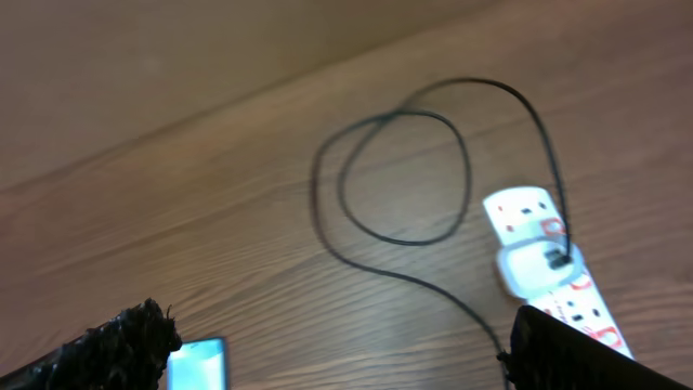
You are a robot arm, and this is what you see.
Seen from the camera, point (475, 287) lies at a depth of 37.7cm.
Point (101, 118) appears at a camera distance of 49.0cm.
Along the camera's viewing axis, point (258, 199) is 47.2cm out.
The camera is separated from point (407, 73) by 47.1cm.
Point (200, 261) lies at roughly 46.6cm from the camera.
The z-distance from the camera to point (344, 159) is 45.8cm.
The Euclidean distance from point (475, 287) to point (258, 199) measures 28.9cm.
